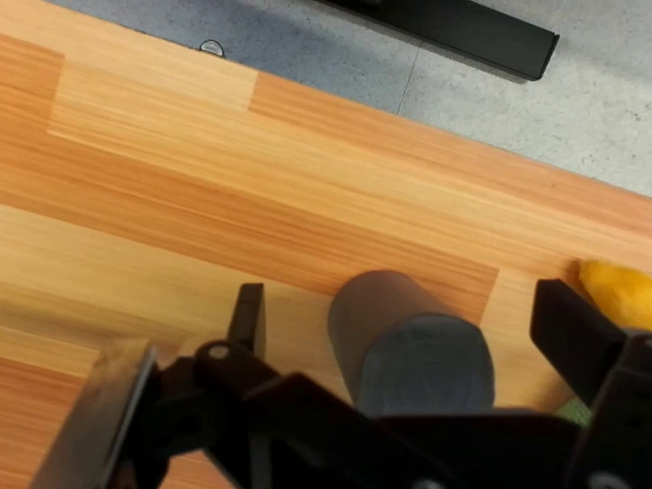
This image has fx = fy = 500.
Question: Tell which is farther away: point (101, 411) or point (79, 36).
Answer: Point (79, 36)

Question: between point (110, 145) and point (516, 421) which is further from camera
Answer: Point (110, 145)

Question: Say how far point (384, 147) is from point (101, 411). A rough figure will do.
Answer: Roughly 144mm

